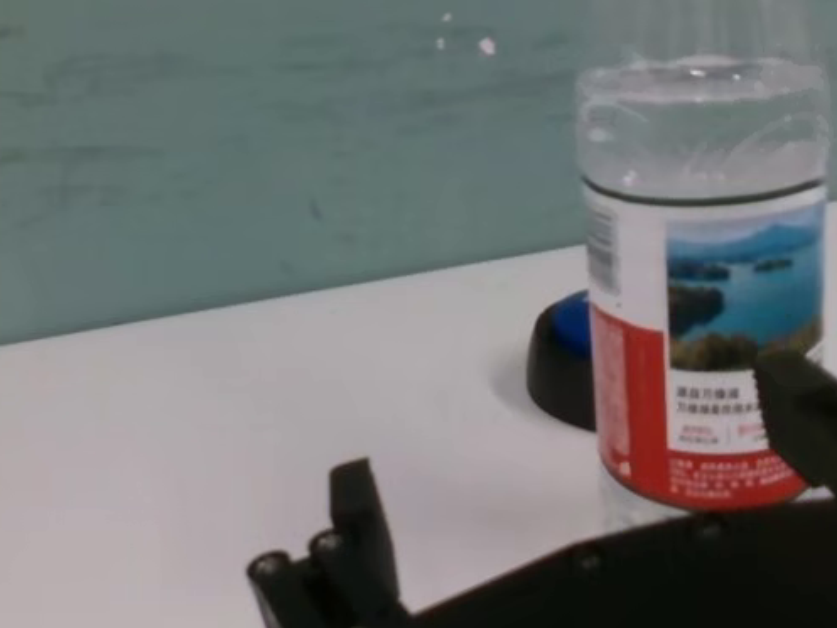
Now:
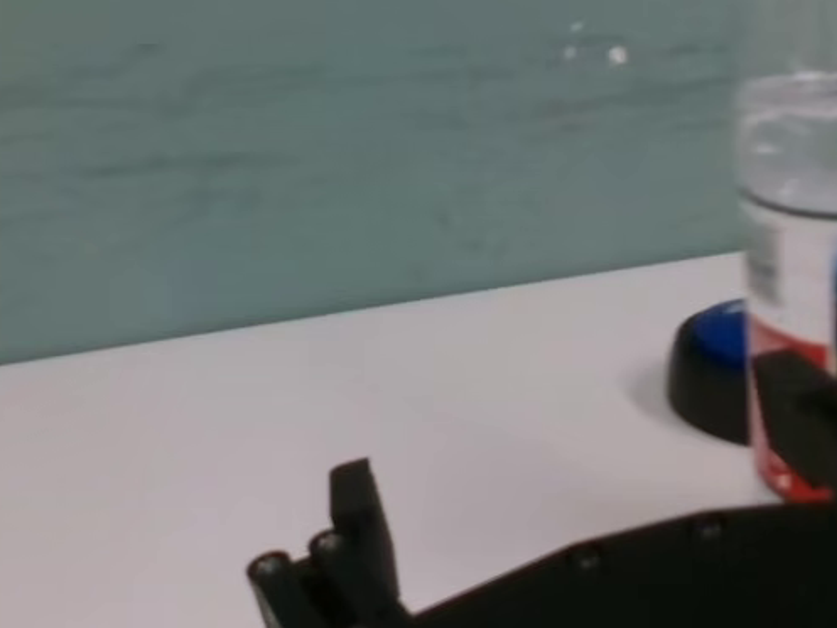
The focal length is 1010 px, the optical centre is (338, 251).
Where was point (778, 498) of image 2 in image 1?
[621, 486]
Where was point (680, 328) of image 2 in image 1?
[539, 319]
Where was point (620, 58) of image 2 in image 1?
[489, 49]
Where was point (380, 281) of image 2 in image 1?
[250, 274]
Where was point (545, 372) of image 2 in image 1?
[411, 364]
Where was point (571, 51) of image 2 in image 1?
[441, 42]
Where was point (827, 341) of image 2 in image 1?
[662, 328]
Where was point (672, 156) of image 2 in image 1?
[539, 149]
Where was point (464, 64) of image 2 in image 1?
[333, 54]
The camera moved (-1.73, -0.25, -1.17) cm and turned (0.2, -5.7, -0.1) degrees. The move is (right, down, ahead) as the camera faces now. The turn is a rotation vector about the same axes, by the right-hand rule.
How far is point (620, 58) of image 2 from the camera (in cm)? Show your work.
In image 1: (489, 49)
Lens distortion: small
With the camera's turn undone = (489, 49) rotated by (-0.2, 5.7, 0.1) degrees = (594, 49)
Disparity in x = 594 - 620 = -26 px
Pixels from centre = 594 - 338 = 256 px
Depth = (focal length * move right - pixels from centre * move ahead) / disparity = (1010 * (-1.73) - 256 * (-1.17)) / (-26) = (-1747.3 - (-299.52)) / (-26) = -1447.78 / (-26) = 55.7 cm
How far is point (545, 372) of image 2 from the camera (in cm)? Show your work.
In image 1: (411, 364)
Lens distortion: small
With the camera's turn undone = (411, 364) rotated by (-0.2, 5.7, 0.1) degrees = (513, 369)
Disparity in x = 513 - 545 = -32 px
Pixels from centre = 513 - 338 = 175 px
Depth = (focal length * move right - pixels from centre * move ahead) / disparity = (1010 * (-1.73) - 175 * (-1.17)) / (-32) = (-1747.3 - (-204.75)) / (-32) = -1542.55 / (-32) = 48.2 cm
